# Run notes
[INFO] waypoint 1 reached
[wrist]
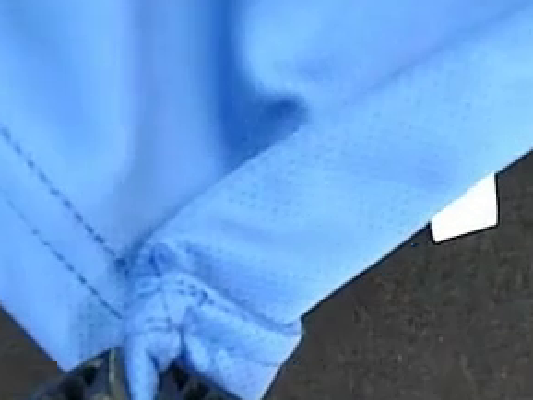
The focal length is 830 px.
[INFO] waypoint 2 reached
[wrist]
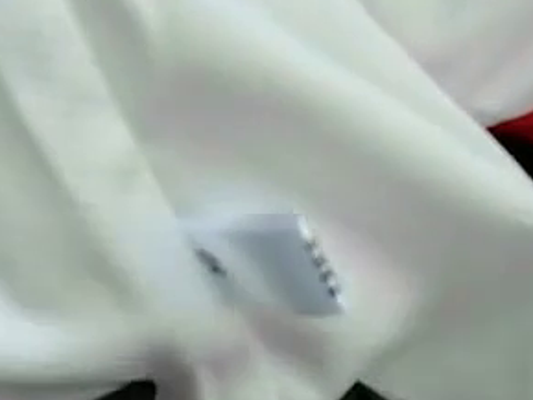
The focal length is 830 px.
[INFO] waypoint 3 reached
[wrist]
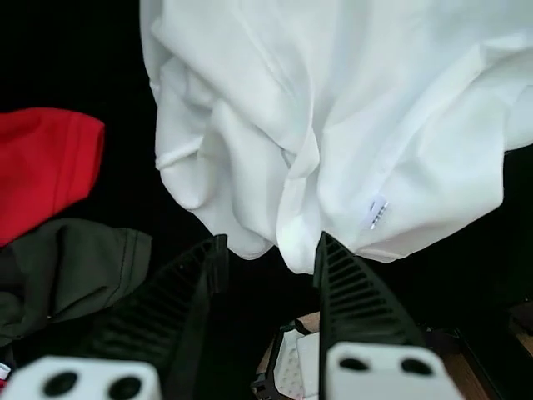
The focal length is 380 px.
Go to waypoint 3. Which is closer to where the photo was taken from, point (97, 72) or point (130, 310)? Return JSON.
{"answer": "point (130, 310)"}
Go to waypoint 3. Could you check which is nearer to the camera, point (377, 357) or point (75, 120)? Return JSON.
{"answer": "point (377, 357)"}
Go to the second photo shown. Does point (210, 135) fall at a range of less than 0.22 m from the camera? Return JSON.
{"answer": true}
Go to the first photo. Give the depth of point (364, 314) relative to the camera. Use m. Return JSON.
{"answer_m": 0.193}
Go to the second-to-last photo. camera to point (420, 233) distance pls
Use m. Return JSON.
{"answer_m": 0.146}
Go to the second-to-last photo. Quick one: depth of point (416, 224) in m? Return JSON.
{"answer_m": 0.145}
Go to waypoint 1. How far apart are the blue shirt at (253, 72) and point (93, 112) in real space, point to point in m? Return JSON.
{"answer_m": 0.030}
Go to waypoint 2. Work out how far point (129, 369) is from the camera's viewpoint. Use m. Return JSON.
{"answer_m": 0.145}
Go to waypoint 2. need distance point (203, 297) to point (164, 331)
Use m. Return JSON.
{"answer_m": 0.009}
